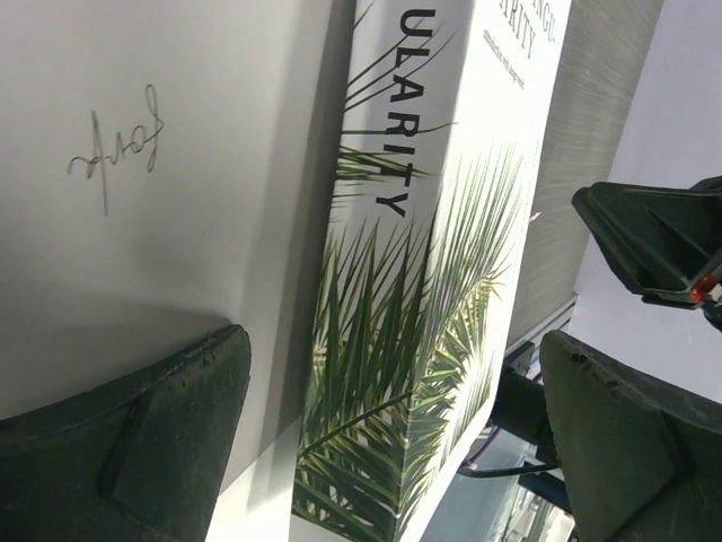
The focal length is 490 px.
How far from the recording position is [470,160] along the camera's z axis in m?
0.151

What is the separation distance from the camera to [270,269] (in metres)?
0.155

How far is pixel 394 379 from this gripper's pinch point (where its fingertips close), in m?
0.015

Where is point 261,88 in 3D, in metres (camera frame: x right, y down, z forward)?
(-0.026, -0.048, 0.131)

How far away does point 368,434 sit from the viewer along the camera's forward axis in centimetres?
15.7

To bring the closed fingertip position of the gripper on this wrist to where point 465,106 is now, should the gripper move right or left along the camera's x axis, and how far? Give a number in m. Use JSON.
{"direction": "right", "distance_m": 0.020}

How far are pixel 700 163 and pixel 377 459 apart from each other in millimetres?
670

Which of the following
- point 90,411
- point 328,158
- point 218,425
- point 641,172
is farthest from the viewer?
point 641,172

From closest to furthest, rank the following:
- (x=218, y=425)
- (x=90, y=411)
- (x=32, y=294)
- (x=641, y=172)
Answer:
(x=90, y=411) → (x=32, y=294) → (x=218, y=425) → (x=641, y=172)

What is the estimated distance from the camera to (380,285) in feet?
0.492

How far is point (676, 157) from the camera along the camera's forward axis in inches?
24.62

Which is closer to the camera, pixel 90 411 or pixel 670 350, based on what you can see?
pixel 90 411

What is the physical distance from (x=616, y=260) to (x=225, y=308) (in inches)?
10.38

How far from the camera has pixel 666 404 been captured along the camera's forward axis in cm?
7.8

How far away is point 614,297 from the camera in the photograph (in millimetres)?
722

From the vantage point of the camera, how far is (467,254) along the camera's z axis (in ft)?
0.556

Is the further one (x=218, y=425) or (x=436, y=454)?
(x=436, y=454)

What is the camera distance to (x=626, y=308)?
0.714m

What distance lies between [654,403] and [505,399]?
45.0cm

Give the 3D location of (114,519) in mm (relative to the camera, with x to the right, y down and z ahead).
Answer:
(-40, 40, 81)

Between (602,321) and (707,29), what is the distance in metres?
0.421

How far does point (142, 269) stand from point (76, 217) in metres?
0.020

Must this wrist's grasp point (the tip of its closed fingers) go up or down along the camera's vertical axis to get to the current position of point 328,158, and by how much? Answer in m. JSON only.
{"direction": "up", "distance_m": 0.055}

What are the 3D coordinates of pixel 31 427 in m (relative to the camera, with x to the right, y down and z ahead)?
(-0.047, 0.022, 0.073)

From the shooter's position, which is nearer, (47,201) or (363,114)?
(47,201)

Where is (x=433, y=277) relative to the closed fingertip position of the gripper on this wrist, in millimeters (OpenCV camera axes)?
(12, -17, -6)

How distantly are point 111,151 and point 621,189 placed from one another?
27.5 centimetres
